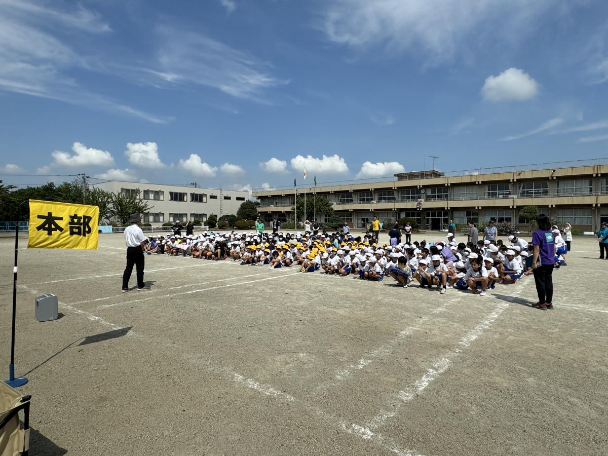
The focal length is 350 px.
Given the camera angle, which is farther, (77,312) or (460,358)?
(77,312)

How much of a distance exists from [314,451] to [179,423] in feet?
3.91

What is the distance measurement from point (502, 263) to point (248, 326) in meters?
7.64

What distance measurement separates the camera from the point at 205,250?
596 inches

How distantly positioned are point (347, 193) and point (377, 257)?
45.1m

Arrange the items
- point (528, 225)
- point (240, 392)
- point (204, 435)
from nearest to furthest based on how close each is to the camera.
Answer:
point (204, 435) < point (240, 392) < point (528, 225)

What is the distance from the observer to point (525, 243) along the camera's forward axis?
39.0 feet

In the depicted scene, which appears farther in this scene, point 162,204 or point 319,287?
point 162,204

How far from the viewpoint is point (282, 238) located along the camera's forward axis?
16188mm

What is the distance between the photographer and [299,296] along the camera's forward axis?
7.75 meters

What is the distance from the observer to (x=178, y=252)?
16.7m

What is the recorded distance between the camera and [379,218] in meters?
49.3

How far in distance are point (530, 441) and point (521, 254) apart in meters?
9.50

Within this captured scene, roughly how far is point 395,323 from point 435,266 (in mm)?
3410

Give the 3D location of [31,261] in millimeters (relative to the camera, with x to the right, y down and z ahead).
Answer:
(-10658, 1296, 13625)

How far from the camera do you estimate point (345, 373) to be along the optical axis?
3.97 m

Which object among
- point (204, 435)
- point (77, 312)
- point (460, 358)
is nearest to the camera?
point (204, 435)

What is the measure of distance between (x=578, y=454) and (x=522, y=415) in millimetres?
528

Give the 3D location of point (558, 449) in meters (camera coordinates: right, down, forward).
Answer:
(1.96, 1.70, 2.69)

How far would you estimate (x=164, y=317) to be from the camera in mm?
6051

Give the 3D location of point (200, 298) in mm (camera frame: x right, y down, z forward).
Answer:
(-2249, 1531, 7609)

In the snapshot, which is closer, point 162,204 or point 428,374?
point 428,374

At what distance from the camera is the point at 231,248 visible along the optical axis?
48.6ft
